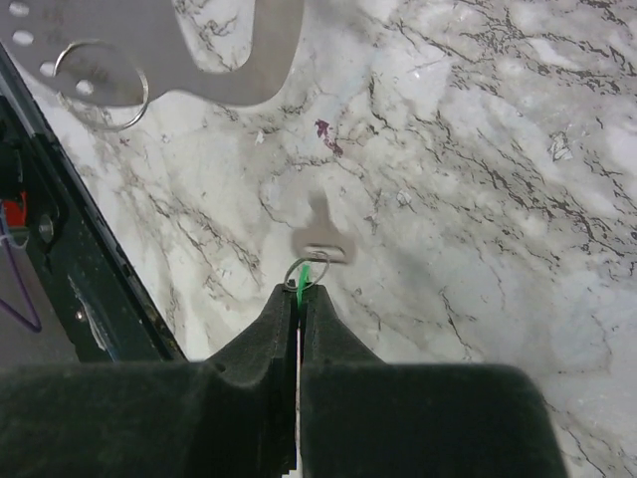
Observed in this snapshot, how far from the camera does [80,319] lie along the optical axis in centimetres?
39.5

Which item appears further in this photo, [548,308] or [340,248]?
[340,248]

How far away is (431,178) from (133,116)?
252 millimetres

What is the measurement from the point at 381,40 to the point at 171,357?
290mm

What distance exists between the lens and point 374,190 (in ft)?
0.664

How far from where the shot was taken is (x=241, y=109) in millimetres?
248

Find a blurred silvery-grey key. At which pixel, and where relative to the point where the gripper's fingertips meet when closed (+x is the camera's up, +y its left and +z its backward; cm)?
(320,237), offset (2.2, -0.5, -7.5)

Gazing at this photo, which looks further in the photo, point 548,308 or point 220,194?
point 220,194

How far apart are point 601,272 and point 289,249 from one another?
156 mm

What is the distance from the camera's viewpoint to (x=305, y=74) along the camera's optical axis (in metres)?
0.219

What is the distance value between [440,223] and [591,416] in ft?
0.331

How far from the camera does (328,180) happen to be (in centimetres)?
21.7

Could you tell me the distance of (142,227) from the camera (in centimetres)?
32.4

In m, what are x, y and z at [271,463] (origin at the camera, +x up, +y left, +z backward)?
(-0.039, 0.009, -0.068)

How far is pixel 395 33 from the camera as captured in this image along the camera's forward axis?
18.7 cm

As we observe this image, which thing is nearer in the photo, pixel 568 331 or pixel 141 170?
pixel 568 331

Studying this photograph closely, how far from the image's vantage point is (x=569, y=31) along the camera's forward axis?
0.149 metres

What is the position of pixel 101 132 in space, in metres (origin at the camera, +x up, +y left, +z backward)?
(0.097, 0.197, -0.345)

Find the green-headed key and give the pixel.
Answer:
(304, 274)
